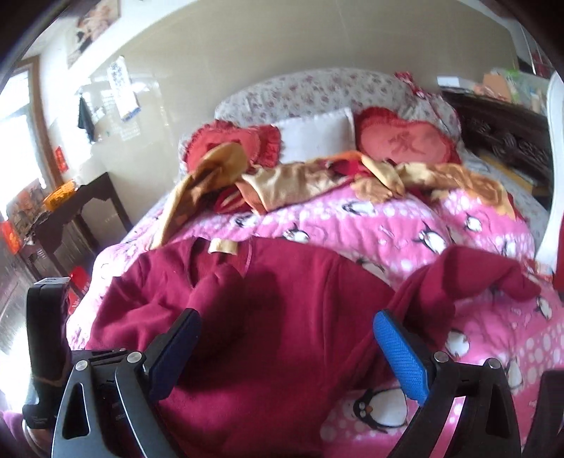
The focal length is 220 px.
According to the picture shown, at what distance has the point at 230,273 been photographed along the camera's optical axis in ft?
0.719

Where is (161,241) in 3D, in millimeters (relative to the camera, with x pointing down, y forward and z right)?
(-17, 360, -228)

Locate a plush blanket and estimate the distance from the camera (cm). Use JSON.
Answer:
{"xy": [405, 225], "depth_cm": 26.4}

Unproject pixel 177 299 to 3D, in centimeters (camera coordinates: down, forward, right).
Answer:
(7.1, 28.1, -15.3)

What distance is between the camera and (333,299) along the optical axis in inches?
8.07

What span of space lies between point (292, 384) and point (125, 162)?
177.1 centimetres

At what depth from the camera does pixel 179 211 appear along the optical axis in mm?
372

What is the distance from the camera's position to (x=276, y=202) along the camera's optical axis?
0.359m

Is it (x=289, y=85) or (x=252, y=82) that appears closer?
(x=289, y=85)

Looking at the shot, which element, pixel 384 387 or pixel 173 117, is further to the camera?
pixel 173 117

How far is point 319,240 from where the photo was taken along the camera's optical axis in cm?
27.2

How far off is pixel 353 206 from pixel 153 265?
335 millimetres

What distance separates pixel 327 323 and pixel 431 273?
106 millimetres

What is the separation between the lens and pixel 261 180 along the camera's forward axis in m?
0.368

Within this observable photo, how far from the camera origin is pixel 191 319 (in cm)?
10.0

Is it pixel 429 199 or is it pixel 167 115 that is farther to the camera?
pixel 167 115

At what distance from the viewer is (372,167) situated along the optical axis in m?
0.364

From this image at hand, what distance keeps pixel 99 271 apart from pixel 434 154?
1056 mm
